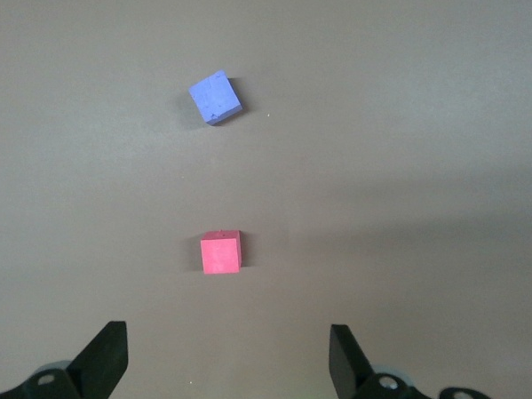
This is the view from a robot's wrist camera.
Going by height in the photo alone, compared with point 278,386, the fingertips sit higher.
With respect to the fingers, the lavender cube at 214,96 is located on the left.
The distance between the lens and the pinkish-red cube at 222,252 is 572 mm.
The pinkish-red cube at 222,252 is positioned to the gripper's left.
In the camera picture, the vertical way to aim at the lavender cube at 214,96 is up.
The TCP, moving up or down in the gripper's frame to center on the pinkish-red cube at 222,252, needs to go 38 mm down.
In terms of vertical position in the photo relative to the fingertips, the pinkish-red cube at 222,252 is further up.
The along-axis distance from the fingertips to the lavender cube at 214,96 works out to 382 mm.
